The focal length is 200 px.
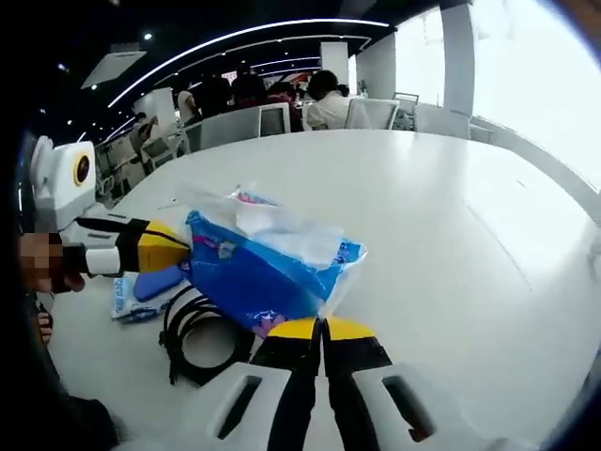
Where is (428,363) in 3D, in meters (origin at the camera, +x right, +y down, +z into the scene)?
(0.111, 0.132, 0.138)

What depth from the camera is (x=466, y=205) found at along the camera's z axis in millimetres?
343

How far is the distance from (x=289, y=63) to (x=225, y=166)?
523.4cm

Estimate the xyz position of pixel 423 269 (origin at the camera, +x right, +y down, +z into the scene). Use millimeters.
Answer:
(141, 53, 231)

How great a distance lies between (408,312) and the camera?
0.187m

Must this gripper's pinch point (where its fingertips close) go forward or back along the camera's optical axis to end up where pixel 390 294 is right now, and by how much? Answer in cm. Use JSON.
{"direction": "forward", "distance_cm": 8.1}

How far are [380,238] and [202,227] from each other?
236 mm

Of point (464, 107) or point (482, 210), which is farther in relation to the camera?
point (464, 107)

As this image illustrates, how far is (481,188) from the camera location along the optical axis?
1.327ft

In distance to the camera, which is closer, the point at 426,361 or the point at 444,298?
the point at 426,361

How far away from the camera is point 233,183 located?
0.482 m

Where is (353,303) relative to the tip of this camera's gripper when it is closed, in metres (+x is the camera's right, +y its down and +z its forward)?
(0.030, 0.026, 0.078)

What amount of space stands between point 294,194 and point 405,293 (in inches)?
11.21

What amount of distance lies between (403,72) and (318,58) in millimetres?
2745

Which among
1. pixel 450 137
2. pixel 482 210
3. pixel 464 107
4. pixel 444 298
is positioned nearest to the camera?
pixel 444 298

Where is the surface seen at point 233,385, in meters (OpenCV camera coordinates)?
(-0.029, 0.055, 0.049)

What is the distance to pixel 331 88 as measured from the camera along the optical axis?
118.2 cm

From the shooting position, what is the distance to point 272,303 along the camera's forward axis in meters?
0.128

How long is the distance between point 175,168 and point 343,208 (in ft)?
2.901

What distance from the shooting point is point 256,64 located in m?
3.745

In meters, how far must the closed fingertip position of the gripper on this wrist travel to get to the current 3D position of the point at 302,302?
0.022

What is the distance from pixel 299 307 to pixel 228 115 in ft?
4.057

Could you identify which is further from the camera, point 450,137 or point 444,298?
point 450,137

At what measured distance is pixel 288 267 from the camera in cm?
12.9

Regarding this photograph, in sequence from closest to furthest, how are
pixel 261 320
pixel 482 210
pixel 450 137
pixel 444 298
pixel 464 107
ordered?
pixel 261 320 < pixel 444 298 < pixel 482 210 < pixel 450 137 < pixel 464 107

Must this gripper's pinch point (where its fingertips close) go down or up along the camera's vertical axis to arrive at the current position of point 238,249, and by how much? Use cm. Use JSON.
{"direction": "up", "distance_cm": 4.0}

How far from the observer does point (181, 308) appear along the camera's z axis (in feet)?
0.596
